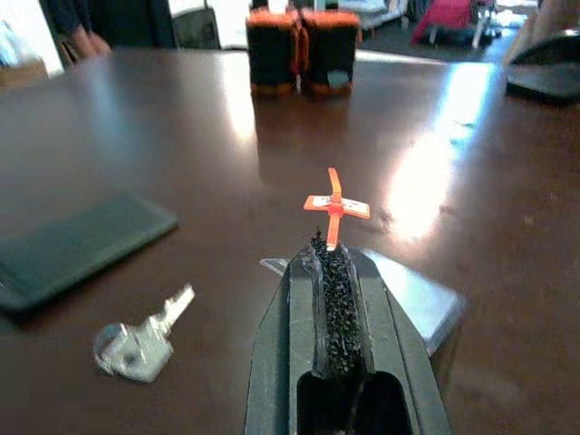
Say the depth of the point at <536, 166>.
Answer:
Approximately 12.7 in.
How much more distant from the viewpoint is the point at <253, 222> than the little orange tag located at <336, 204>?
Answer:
The point at <253, 222> is farther by 5.6 in.
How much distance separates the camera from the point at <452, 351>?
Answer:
Roughly 6.9 in.
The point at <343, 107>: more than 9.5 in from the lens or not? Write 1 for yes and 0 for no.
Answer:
1
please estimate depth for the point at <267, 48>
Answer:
Close to 17.5 in.
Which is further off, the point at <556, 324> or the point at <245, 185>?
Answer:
My answer is the point at <245, 185>.
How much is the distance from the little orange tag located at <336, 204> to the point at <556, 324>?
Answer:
Roughly 5.8 in in a straight line.
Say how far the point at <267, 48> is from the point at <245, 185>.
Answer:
The distance is about 9.1 in.
